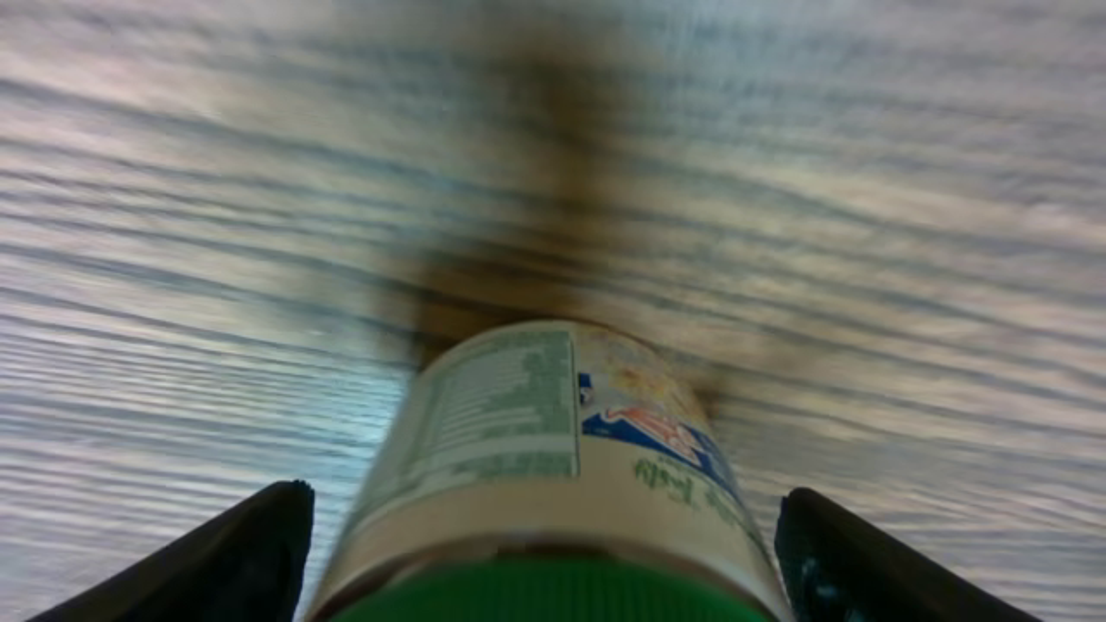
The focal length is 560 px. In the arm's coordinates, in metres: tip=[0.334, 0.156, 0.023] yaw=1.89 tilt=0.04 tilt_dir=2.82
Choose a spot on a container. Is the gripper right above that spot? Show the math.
Container: pixel (550, 495)
Going straight down, the gripper lands at: (544, 419)
Offset right in the image ≈ 0.001 m
Offset up in the image ≈ 0.021 m, after correcting for the viewing angle (in raw pixels, the point is below the landing spot)
Image right, in the arm's axes = (cos(yaw), sin(yaw)) = (cos(1.89), sin(1.89)) = (-0.314, 0.949)
Image up, in the arm's axes = (-sin(yaw), cos(yaw)) = (-0.949, -0.314)
Move = offset right × image right + offset up × image up = 0.001 × (-0.314, 0.949) + 0.021 × (-0.949, -0.314) = (-0.020, -0.006) m
Target = tip + move = (0.334, 0.156) + (-0.020, -0.006) = (0.314, 0.150) m
Length of the move = √((-0.020)² + (-0.006)²) = 0.021 m
Lined up (within 0.02 m)? 0.021 ≥ 0.02, so no
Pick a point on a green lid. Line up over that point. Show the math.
Green lid: pixel (536, 590)
Going straight down, the gripper lands at: (544, 419)
Offset right in the image ≈ -0.001 m
Offset up in the image ≈ 0.018 m, after correcting for the viewing angle (in raw pixels, the point is below the landing spot)
Image right, in the arm's axes = (cos(yaw), sin(yaw)) = (cos(1.89), sin(1.89)) = (-0.314, 0.949)
Image up, in the arm's axes = (-sin(yaw), cos(yaw)) = (-0.949, -0.314)
Move = offset right × image right + offset up × image up = -0.001 × (-0.314, 0.949) + 0.018 × (-0.949, -0.314) = (-0.017, -0.007) m
Target = tip + move = (0.334, 0.156) + (-0.017, -0.007) = (0.317, 0.149) m
Length of the move = √((-0.017)² + (-0.007)²) = 0.018 m
Lined up to begin with (within 0.02 m)? 0.018 < 0.02, so yes
